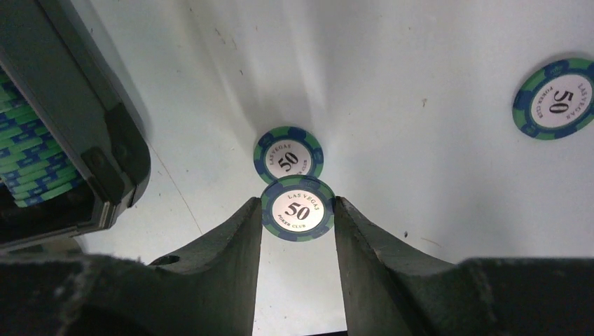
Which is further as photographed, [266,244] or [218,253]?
[266,244]

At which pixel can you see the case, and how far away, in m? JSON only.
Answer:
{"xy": [106, 150], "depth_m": 0.138}

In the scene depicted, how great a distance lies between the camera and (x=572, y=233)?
0.602ft

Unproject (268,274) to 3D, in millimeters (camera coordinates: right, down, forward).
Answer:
(-22, 76, 219)

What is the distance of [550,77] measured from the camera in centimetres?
14.0

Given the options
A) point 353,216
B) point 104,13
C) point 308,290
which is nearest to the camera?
point 353,216

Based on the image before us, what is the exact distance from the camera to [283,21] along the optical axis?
13.9 cm

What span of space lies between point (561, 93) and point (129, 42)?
21.2cm

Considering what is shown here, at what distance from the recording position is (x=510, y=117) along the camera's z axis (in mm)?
152

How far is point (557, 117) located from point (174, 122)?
0.20 meters

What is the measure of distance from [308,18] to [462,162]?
0.11m

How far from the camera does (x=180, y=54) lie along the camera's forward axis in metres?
0.15

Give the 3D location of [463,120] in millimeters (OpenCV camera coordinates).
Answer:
(85, -25, 155)

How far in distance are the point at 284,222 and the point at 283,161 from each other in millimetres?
35

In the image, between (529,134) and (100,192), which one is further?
(529,134)

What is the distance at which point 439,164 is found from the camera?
0.17 m

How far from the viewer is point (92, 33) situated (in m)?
0.15

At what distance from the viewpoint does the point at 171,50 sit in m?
0.15
